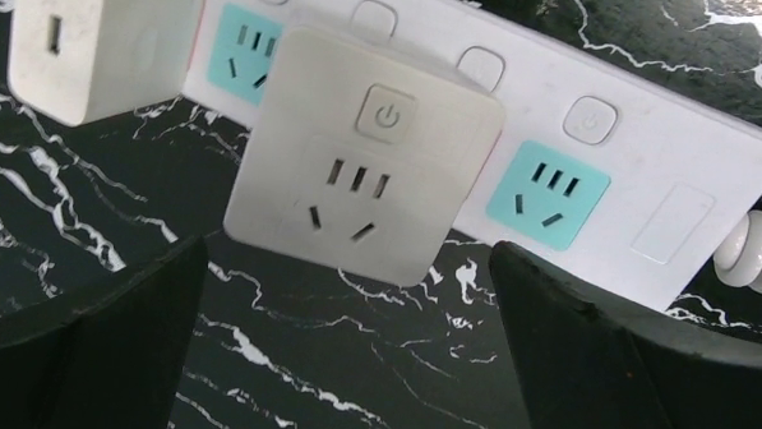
Q1. Where, right or left, would the white power strip located at column 664, row 170 be in a top-bottom flipped copy of the picture?
A: left B: right
A1. B

Q2. Calling sorted(objects, key=lambda o: o.y) on pixel coordinates with y pointing down, which is last, the white power strip located at column 664, row 170 or the white plug block located at column 105, row 17?
A: the white plug block B: the white power strip
A2. B

Q3. After a horizontal flip of the picture, would the white power strip located at column 664, row 170 sit further to the right or left than the white plug block located at column 105, row 17?
A: left B: right
A3. A

Q4. Counting pixel rows from the top of the image, which of the white power strip located at column 664, row 170 or the white plug block located at column 105, row 17 has the lower row index?
A: the white plug block B: the white power strip
A4. A

